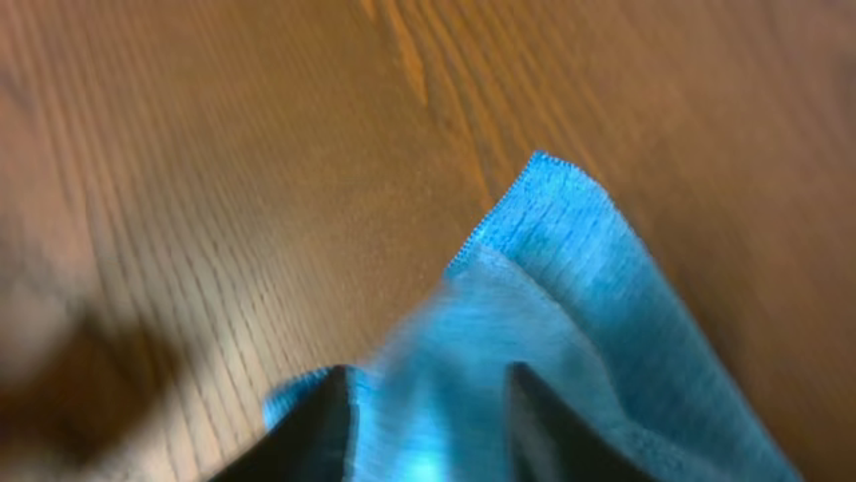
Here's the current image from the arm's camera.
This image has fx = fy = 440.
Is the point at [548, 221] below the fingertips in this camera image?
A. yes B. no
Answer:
B
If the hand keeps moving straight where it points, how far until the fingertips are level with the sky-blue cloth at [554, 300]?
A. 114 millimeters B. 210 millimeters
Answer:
A
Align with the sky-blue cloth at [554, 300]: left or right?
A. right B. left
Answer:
A
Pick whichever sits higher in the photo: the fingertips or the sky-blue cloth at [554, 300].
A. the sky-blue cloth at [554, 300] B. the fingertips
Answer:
A
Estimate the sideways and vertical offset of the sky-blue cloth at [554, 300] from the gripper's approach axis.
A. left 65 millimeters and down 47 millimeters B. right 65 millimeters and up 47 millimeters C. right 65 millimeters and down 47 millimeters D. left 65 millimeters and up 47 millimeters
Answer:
C
